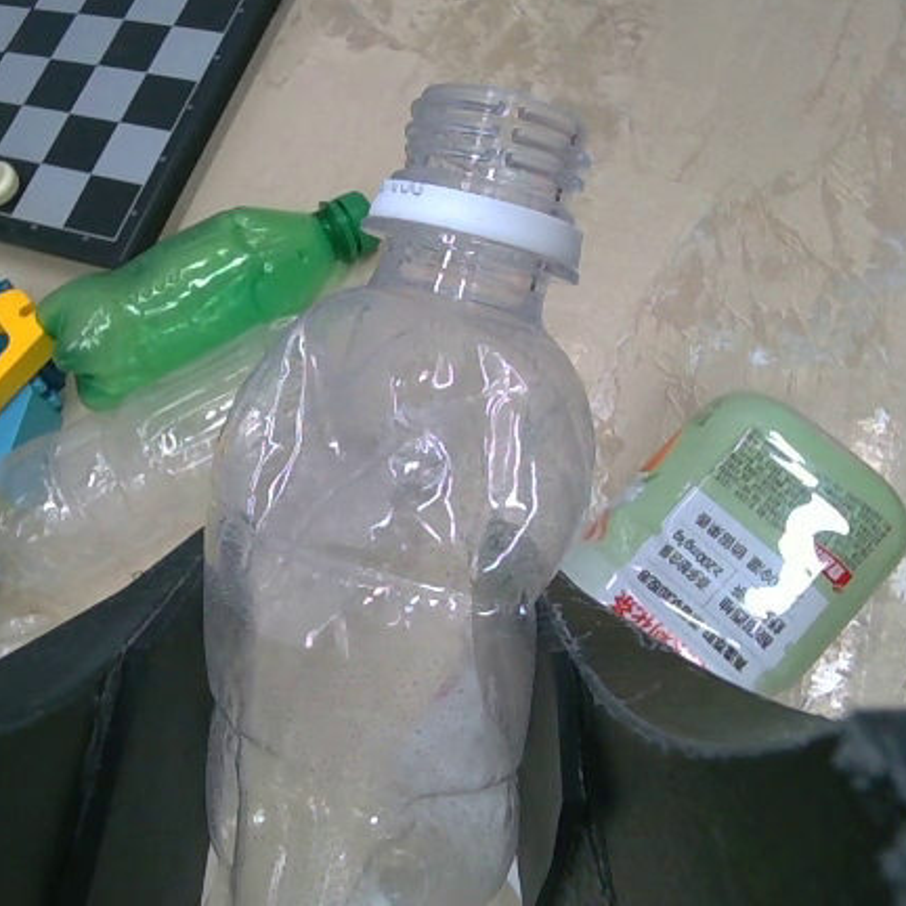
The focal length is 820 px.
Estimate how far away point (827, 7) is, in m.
0.41
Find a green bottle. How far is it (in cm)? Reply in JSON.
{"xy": [244, 267], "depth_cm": 36.6}
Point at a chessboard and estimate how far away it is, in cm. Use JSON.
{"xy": [87, 51], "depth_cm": 48.1}
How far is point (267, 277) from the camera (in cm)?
37.0
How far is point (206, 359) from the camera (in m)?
0.36
